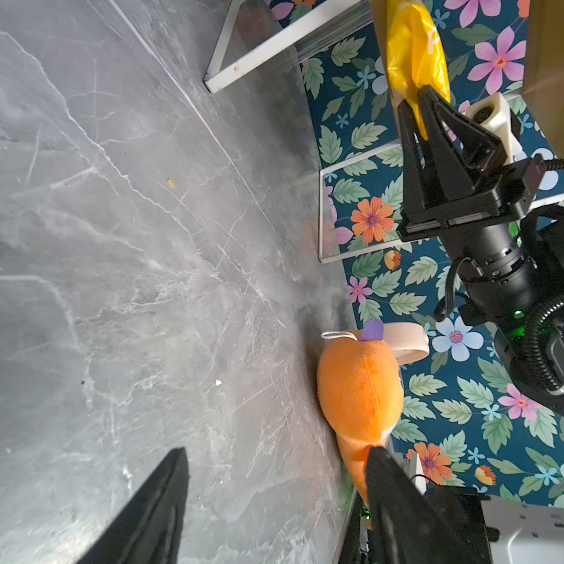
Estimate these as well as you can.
Operator: To close the horizontal gap between the orange plush toy at (360, 382) and the gripper by moving only the gripper, should it be shifted left or right?
Robot: right
Operator: If the yellow wrap at (416, 59) had to be moved to sit on the centre marker, should it go left or right?
Robot: left
Operator: Would turning the camera right reduce the error in centring the yellow wrap at (416, 59)?
Robot: yes
